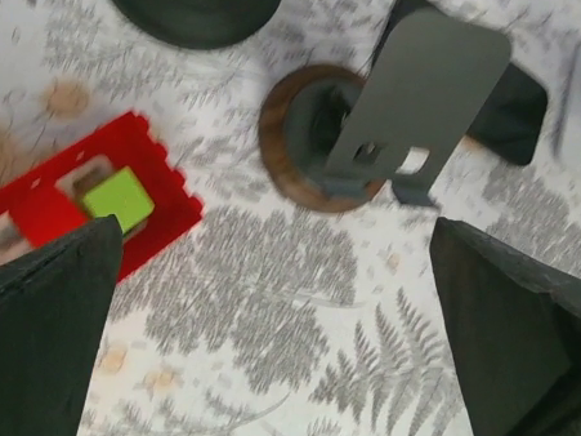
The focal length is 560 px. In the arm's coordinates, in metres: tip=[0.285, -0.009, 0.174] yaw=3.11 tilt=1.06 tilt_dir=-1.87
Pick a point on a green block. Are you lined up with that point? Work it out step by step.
Green block: at (119, 198)
Going straight down, the gripper lands at: (159, 231)
Gap right in the picture ≈ -0.021 m
Gap up in the picture ≈ 0.015 m
Picture right, in the arm's axes = (cos(yaw), sin(yaw)) = (cos(3.11), sin(3.11)) = (-1.000, 0.032)
Picture up, in the arm's axes = (-sin(yaw), cos(yaw)) = (-0.032, -1.000)
Move = gap right · picture right + gap up · picture up = -0.021 · (-1.000, 0.032) + 0.015 · (-0.032, -1.000) = (0.021, -0.016) m
New position = tip + move = (0.285, -0.009) + (0.021, -0.016) = (0.306, -0.025) m
Distance to move = √(0.021² + (-0.016)²) = 0.026 m
Lined up (within 0.02 m)? 0.026 ≥ 0.02, so no
